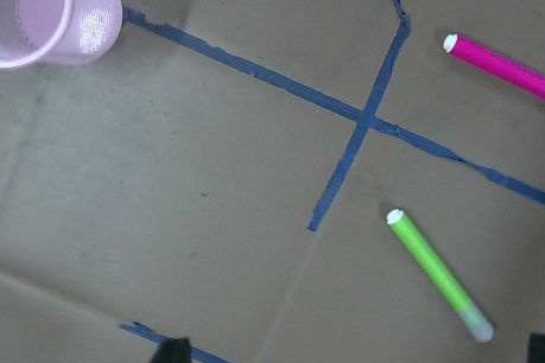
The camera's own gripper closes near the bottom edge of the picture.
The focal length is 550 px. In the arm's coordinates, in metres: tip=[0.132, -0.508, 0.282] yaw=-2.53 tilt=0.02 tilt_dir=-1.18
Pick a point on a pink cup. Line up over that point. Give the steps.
Pink cup: at (19, 2)
Spot straight below the gripper: (330, 197)
Offset right in the picture: about -0.235 m
Offset up in the picture: about 0.158 m
Picture right, in the arm's axes = (cos(yaw), sin(yaw)) = (cos(-2.53), sin(-2.53)) = (-0.819, -0.574)
Picture up, in the arm's axes = (-sin(yaw), cos(yaw)) = (0.574, -0.819)
Move = offset right * picture right + offset up * picture up = -0.235 * (-0.819, -0.574) + 0.158 * (0.574, -0.819) = (0.283, 0.005) m
New position = tip + move = (0.132, -0.508) + (0.283, 0.005) = (0.415, -0.503) m
Length of the move = sqrt(0.283^2 + 0.005^2) = 0.283 m
Already lined up (within 0.02 m)? 0.283 >= 0.02, so no
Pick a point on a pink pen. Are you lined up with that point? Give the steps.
Pink pen: at (457, 44)
Spot straight below the gripper: (330, 197)
Offset right in the picture: about 0.099 m
Offset up in the picture: about 0.119 m
Picture right, in the arm's axes = (cos(yaw), sin(yaw)) = (cos(-2.53), sin(-2.53)) = (-0.819, -0.574)
Picture up, in the arm's axes = (-sin(yaw), cos(yaw)) = (0.574, -0.819)
Move = offset right * picture right + offset up * picture up = 0.099 * (-0.819, -0.574) + 0.119 * (0.574, -0.819) = (-0.013, -0.154) m
New position = tip + move = (0.132, -0.508) + (-0.013, -0.154) = (0.119, -0.662) m
Length of the move = sqrt((-0.013)^2 + (-0.154)^2) = 0.155 m
Lined up (within 0.02 m)? 0.155 >= 0.02, so no
